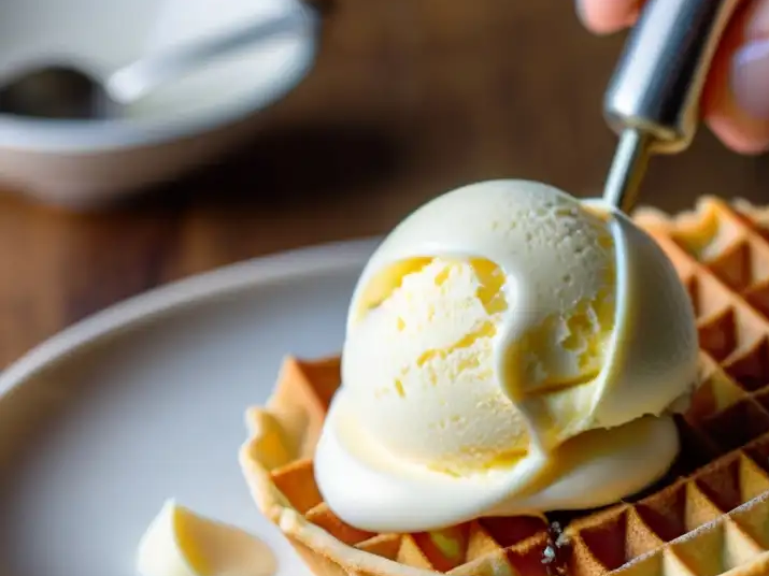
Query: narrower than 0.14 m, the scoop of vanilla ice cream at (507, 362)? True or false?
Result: True
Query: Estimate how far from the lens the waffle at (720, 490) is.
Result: Seen from the camera, the waffle at (720, 490) lies at a depth of 33.6 cm.
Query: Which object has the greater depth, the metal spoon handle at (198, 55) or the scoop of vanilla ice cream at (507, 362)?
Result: In terms of distance to the camera, between the metal spoon handle at (198, 55) and the scoop of vanilla ice cream at (507, 362) the larger belongs to the metal spoon handle.
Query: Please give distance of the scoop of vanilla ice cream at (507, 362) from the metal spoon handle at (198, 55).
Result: The metal spoon handle at (198, 55) lies at a distance from the scoop of vanilla ice cream at (507, 362) of about 21.8 cm.
